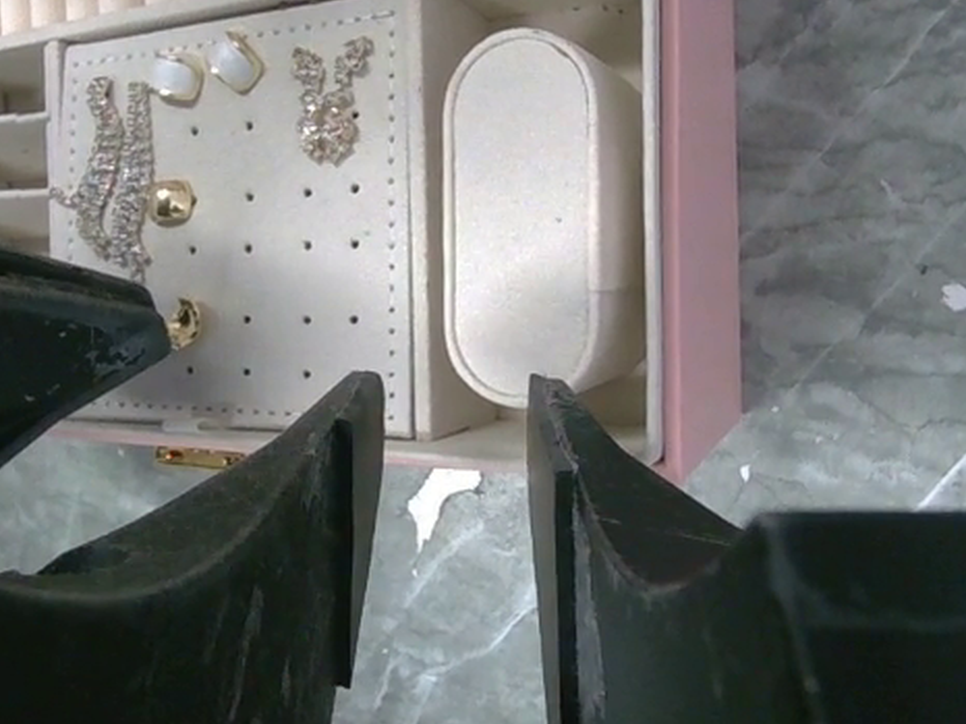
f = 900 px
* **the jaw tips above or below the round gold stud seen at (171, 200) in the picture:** below
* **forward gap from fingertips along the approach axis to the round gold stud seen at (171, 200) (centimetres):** 7.1
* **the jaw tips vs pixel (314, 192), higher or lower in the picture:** lower
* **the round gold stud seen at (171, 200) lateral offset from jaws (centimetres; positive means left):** 7.0
